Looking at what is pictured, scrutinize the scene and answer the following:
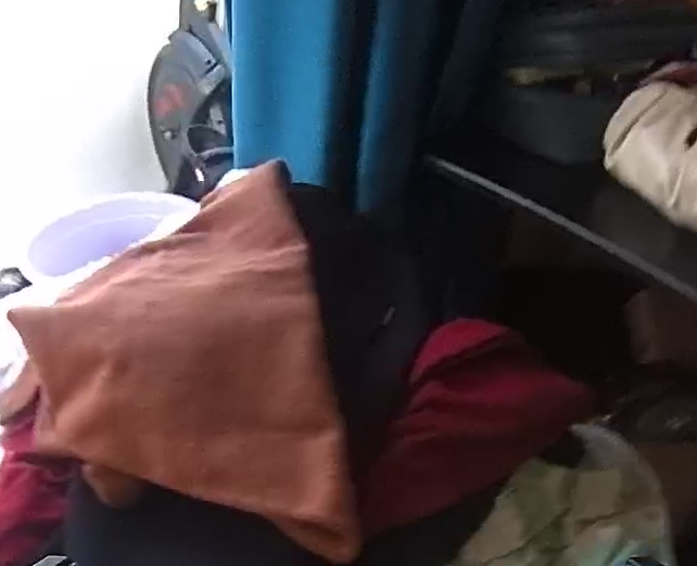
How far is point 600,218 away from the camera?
2.308 feet

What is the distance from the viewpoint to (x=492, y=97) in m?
0.840

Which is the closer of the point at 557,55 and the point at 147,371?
the point at 147,371

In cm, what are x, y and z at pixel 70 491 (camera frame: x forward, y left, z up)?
(60.3, 22.4, -16.4)

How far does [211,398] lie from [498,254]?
49.0 centimetres

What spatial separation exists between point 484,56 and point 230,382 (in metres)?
0.447

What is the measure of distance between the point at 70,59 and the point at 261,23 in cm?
147.5

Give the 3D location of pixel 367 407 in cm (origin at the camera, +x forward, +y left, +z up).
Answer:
(62.3, -1.5, -9.7)

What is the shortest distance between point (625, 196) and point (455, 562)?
0.383m

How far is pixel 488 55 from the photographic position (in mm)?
818

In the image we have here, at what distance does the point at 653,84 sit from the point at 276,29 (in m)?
0.378

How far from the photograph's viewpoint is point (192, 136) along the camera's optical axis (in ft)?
6.132

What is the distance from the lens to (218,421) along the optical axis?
575mm

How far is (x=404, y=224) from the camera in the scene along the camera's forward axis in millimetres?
871

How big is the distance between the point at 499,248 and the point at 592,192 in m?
0.240

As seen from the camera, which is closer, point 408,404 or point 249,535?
point 249,535

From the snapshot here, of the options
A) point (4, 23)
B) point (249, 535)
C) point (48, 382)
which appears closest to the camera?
point (249, 535)

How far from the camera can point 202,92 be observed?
1768 millimetres

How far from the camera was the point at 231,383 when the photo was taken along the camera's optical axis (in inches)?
23.33

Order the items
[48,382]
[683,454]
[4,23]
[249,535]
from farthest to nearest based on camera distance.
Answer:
[4,23], [683,454], [48,382], [249,535]

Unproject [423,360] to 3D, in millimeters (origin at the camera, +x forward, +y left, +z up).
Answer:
(660, -62, -64)

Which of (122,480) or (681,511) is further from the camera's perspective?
(681,511)

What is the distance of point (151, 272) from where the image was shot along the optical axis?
0.705 meters
